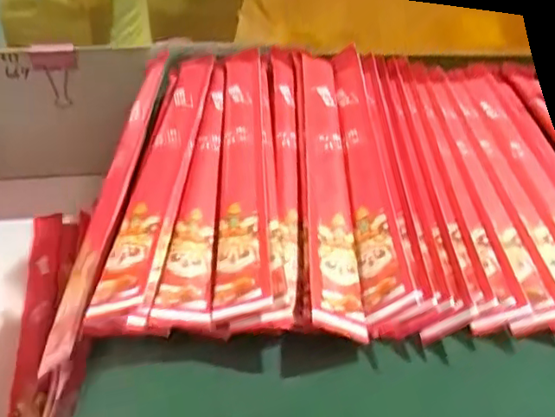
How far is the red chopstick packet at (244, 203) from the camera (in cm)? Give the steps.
Opposite edges: (241, 52), (241, 316)
Real span ≈ 17.4 cm
Span in pixels = 316 - 52 = 264 px
Focal length ≈ 590 px
Depth = focal length · real span / span in pixels = 590 · 17.4 / 264 = 38.9 cm
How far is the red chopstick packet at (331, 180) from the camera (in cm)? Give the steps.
Opposite edges: (303, 54), (340, 334)
Real span ≈ 17.8 cm
Span in pixels = √((340 - 303)² + (334 - 54)²) = 282 px
Depth = focal length · real span / span in pixels = 590 · 17.8 / 282 = 37.2 cm
